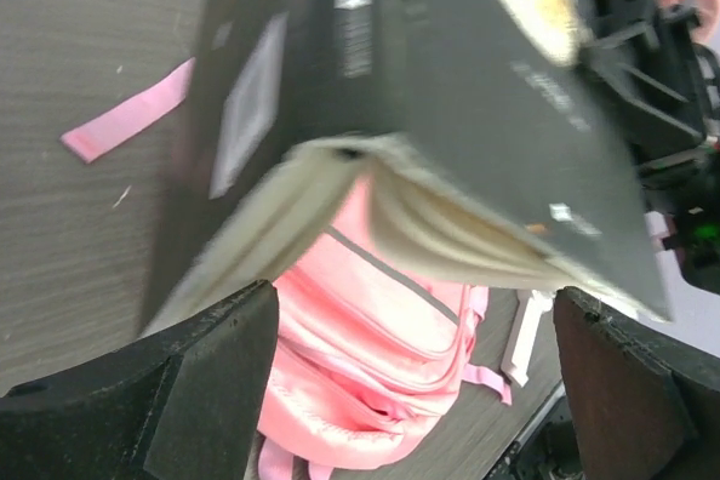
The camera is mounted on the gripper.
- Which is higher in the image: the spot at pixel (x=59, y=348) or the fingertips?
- The fingertips
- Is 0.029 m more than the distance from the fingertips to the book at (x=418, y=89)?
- No
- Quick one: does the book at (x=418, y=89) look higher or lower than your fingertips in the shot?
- Higher
